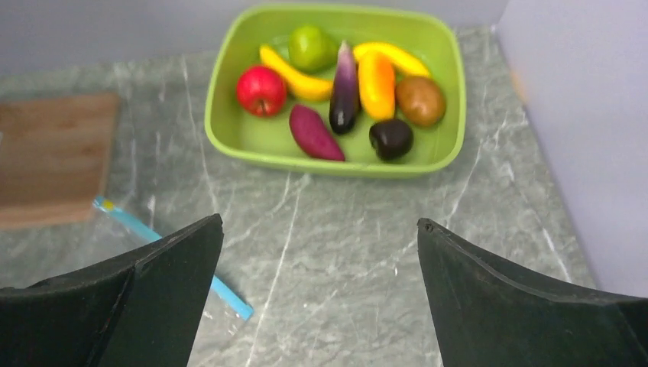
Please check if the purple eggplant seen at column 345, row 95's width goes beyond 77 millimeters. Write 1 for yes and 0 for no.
0

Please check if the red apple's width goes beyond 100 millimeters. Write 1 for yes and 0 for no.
0

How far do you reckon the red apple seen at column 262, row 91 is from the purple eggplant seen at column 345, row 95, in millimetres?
123 millimeters

